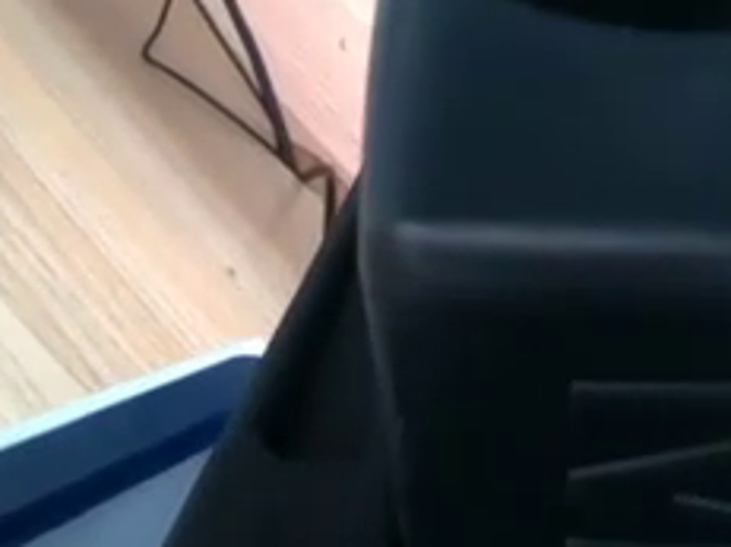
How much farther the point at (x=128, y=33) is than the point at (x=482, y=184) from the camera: 40 cm.
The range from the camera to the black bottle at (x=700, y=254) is 5 cm.
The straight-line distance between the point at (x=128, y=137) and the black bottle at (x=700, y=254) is 35 cm.
